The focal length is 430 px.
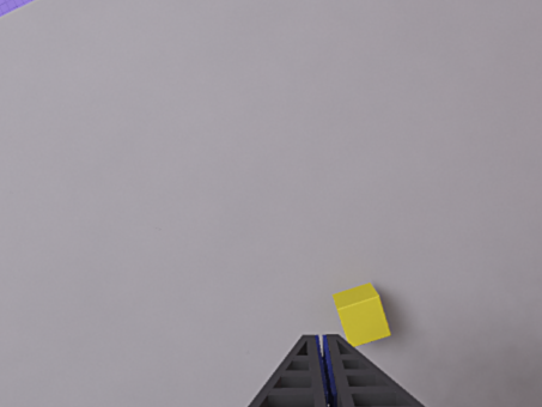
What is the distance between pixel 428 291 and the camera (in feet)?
0.776

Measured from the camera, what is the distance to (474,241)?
0.232 metres

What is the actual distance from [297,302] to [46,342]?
0.141 m

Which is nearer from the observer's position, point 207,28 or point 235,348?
point 207,28

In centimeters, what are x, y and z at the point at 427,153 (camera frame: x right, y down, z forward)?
(8.4, -2.7, 22.6)

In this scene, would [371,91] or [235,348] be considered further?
[235,348]

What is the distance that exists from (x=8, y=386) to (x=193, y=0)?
0.233m

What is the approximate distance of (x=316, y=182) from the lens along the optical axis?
229 millimetres

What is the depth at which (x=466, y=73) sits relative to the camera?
0.220 metres

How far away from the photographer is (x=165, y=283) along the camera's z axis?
0.238 metres

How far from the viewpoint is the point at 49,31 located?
8.68 inches

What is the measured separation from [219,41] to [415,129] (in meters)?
0.113

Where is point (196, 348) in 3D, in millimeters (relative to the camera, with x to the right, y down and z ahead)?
(-41, 81, 243)

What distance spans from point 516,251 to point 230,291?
160 mm

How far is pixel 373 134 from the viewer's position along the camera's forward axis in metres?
0.225

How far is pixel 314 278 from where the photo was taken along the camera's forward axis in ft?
0.775
